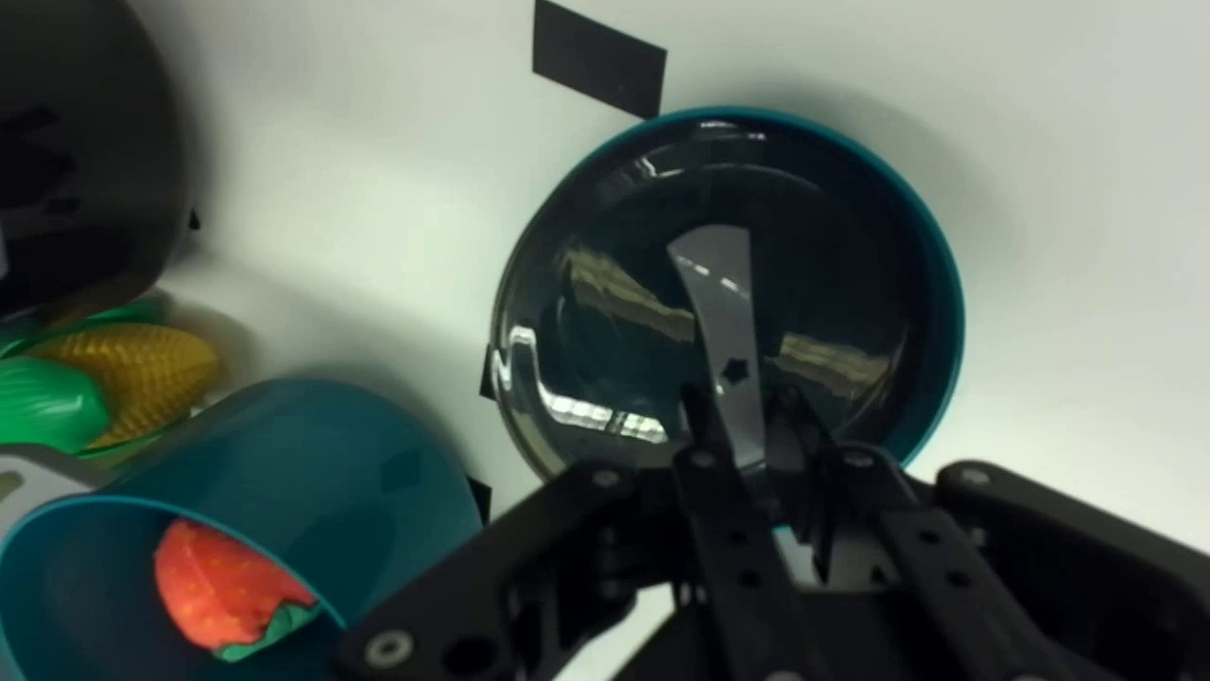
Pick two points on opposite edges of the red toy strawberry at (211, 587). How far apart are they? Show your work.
Actual size ~ 4.9 cm
Edge pixels: (157, 549), (284, 638)
Apparent size = sqrt((284 - 157)**2 + (638 - 549)**2) = 155 px
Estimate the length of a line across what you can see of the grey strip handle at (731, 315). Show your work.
Actual size ~ 4.8 cm
Edge pixels: (703, 226), (765, 422)
Apparent size = sqrt((765 - 703)**2 + (422 - 226)**2) = 206 px
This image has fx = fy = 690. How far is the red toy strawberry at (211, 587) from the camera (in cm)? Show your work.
Depth = focal length * actual size / apparent size = 690 * 4.9 / 155 = 21.8 cm
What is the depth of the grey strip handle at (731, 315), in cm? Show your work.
Depth = focal length * actual size / apparent size = 690 * 4.8 / 206 = 16.1 cm
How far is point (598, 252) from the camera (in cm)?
17.0
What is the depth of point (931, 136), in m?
0.171
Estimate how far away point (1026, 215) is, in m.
0.173
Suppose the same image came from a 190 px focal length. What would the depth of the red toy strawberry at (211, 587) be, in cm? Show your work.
Depth = focal length * actual size / apparent size = 190 * 4.9 / 155 = 6.0 cm
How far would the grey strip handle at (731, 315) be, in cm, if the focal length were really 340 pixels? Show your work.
Depth = focal length * actual size / apparent size = 340 * 4.8 / 206 = 7.9 cm
